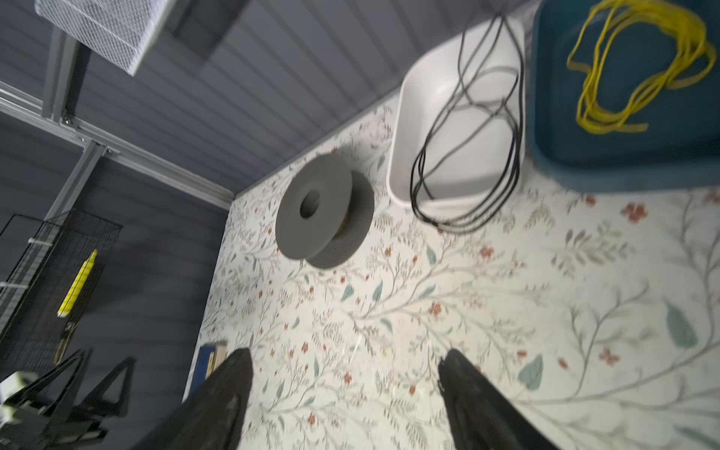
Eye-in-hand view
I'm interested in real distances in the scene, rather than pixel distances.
**how far away is pixel 149,251 from pixel 207,158
Reply in plain English.**
The direct distance between pixel 207,158 and pixel 149,251 works out to 300 mm.

**Is distance camera to pixel 453,205 smaller than 130 mm?**
Nope.

**What is the distance between the camera and pixel 49,259? Reply in plain English.**
The distance between the camera and pixel 49,259 comes out to 567 mm.

**Pixel 245,14 is how far from the camera? Reply in plain English.**
Measured from the camera, pixel 245,14 is 435 mm away.

**Give me the depth of pixel 519,158. Reply in plain English.**
The scene depth at pixel 519,158 is 248 mm.

**Ranking pixel 484,242 and pixel 149,251 by distance from the camera, which comes out farther? Reply in plain English.**
For pixel 484,242 versus pixel 149,251, the deeper object is pixel 149,251.

